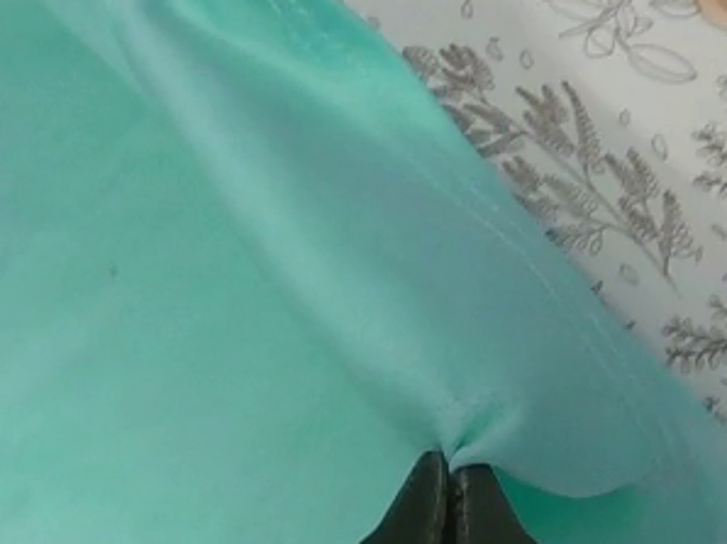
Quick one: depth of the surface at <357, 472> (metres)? about 0.291 metres
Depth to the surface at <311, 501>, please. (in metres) about 0.295 metres
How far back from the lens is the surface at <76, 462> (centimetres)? about 32.6 centimetres
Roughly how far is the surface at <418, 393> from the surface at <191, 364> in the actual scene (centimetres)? about 16.5 centimetres
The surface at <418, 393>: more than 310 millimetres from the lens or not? no
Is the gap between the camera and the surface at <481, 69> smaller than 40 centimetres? yes
